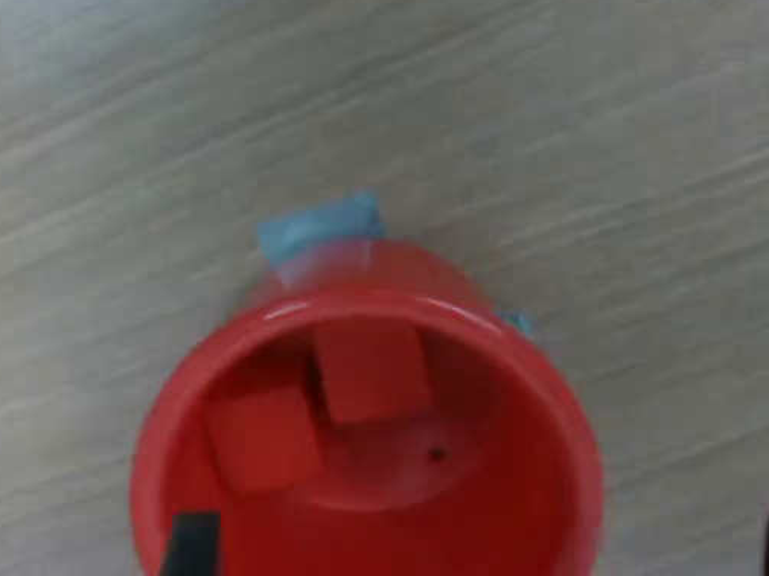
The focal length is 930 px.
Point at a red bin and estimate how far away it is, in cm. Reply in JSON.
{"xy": [370, 454], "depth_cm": 26.0}
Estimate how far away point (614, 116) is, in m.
0.24
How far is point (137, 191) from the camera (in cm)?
25.4
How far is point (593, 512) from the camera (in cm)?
18.7
